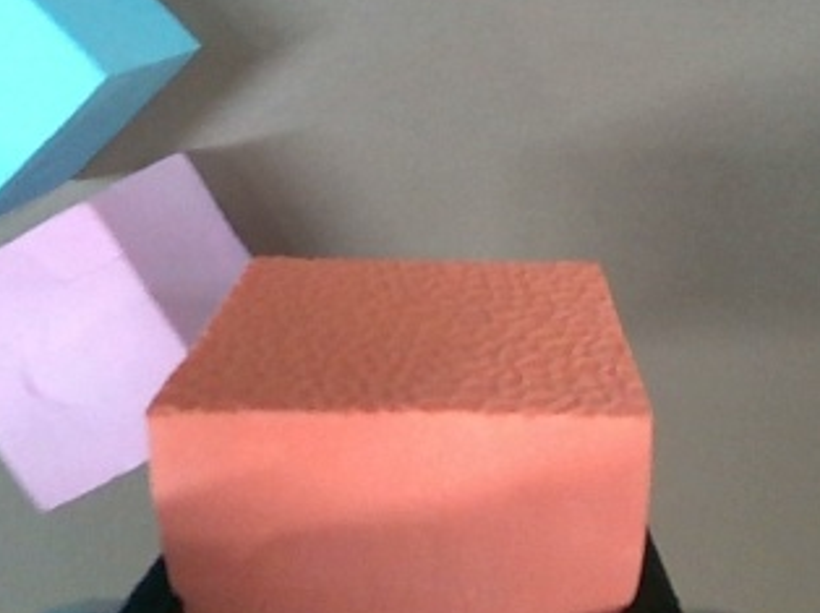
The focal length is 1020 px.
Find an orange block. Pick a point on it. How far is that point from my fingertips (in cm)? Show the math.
Where the fingertips would meet: at (417, 583), depth ≈ 16.4 cm
Orange block: at (400, 449), depth ≈ 12.0 cm
Ahead = object depth − fingertip depth = 12.0 − 16.4 = -4.4 cm
Right of the fingertips ≈ 0.1 cm
Down from the fingertips ≈ -3.3 cm
Straight-line distance = √(ahead² + right² + down²) = √((-4.4)² + 0.1² + (-3.3)²) = 5.5 cm
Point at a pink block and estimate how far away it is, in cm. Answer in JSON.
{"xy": [50, 335], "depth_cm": 24.3}
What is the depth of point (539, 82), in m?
0.277
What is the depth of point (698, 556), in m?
0.309
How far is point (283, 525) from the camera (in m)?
0.122
